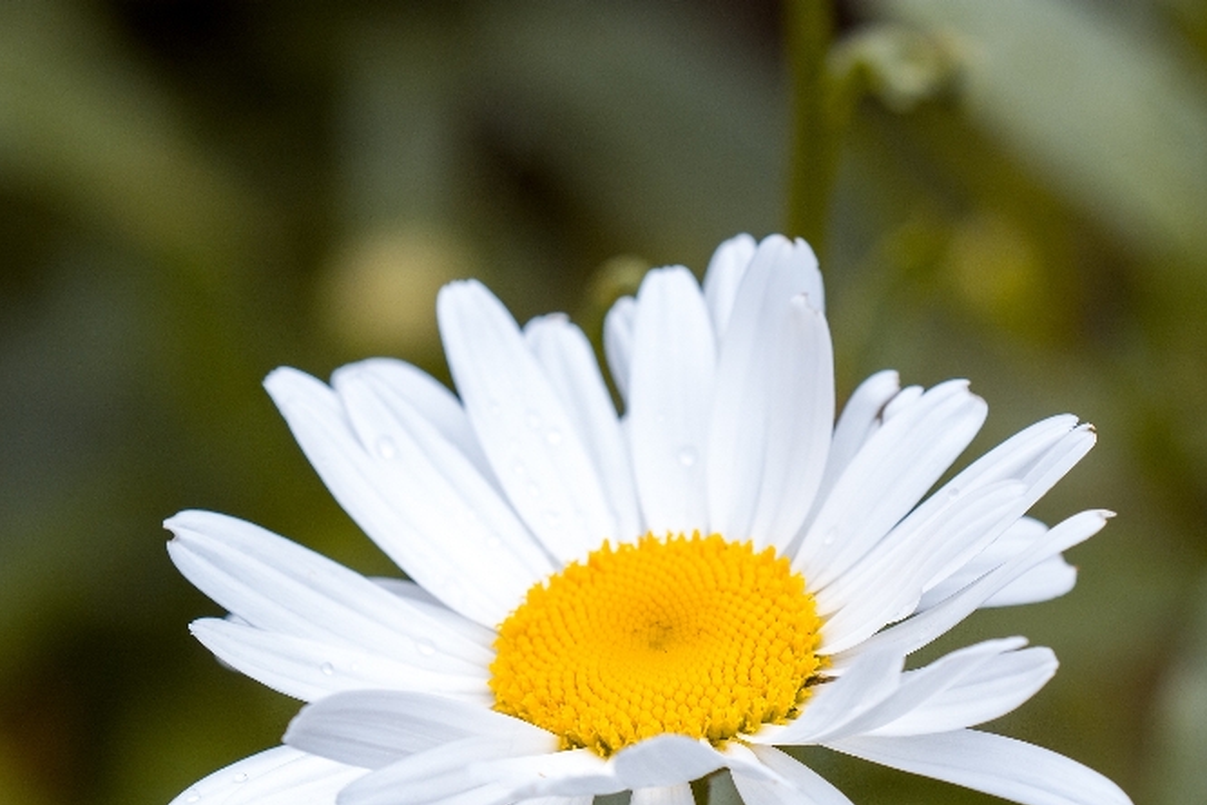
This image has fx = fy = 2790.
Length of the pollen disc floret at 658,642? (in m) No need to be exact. 0.02 m
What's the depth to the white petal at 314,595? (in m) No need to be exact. 0.18 m
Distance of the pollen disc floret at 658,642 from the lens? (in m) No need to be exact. 0.18 m
